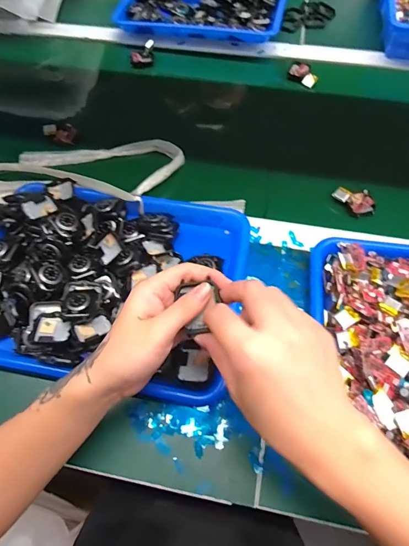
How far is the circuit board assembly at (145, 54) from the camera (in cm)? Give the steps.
Opposite edges: (149, 39), (149, 67)
Real size ≈ 5.5 cm
Apparent size = 67 − 39 = 28 px
Focal length ≈ 350 px
Depth = focal length × real size ÷ apparent size = 350 × 5.5 ÷ 28 = 68.8 cm
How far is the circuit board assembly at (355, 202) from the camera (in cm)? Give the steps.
Opposite edges: (331, 197), (374, 201)
Real size ≈ 6.2 cm
Apparent size = √((374 − 331)² + (201 − 197)²) = 43 px
Depth = focal length × real size ÷ apparent size = 350 × 6.2 ÷ 43 = 50.5 cm
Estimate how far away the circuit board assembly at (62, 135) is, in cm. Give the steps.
Opposite edges: (42, 133), (77, 133)
Real size ≈ 5.8 cm
Apparent size = 77 − 42 = 35 px
Depth = focal length × real size ÷ apparent size = 350 × 5.8 ÷ 35 = 58.0 cm
